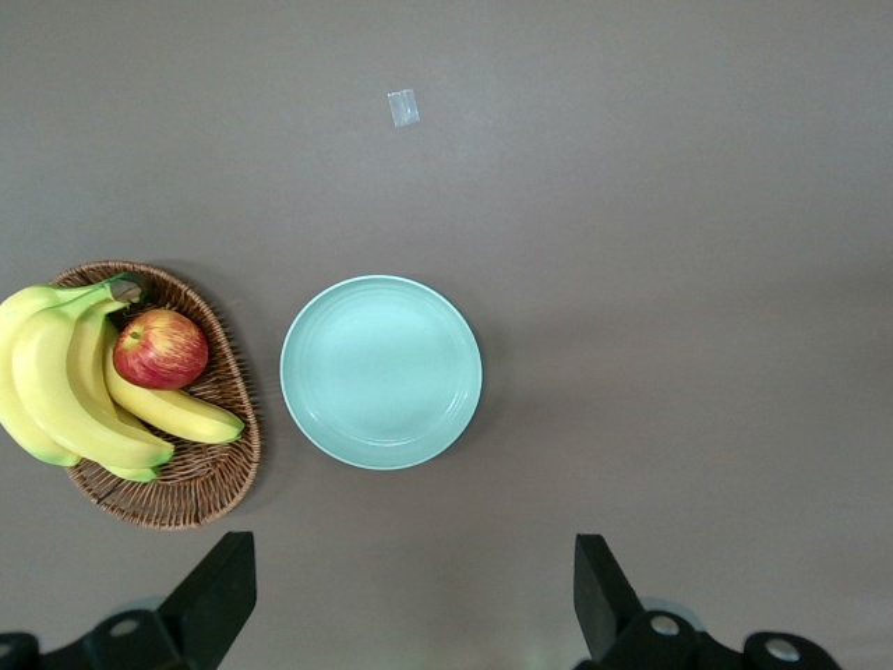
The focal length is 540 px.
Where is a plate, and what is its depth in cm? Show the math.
Pixel: (380, 366)
Edges: (281, 372), (482, 372)
Size in the image = 482 - 281 = 201 px
Real size ≈ 19.8 cm
Depth = focal length · real size / size in the image = 540 · 19.8 / 201 = 53.2 cm
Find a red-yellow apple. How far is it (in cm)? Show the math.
Pixel: (159, 352)
Edges: (160, 309), (160, 388)
Size in the image = 388 - 309 = 79 px
Real size ≈ 7.2 cm
Depth = focal length · real size / size in the image = 540 · 7.2 / 79 = 49.2 cm
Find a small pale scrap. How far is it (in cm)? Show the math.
Pixel: (405, 110)
Edges: (400, 90), (408, 124)
Size in the image = √((408 - 400)² + (124 - 90)²) = 35 px
Real size ≈ 3.1 cm
Depth = focal length · real size / size in the image = 540 · 3.1 / 35 = 47.8 cm
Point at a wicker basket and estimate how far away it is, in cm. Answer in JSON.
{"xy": [205, 480], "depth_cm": 57.3}
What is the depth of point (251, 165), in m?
0.514
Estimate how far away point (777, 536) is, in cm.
59.5
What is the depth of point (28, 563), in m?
0.607
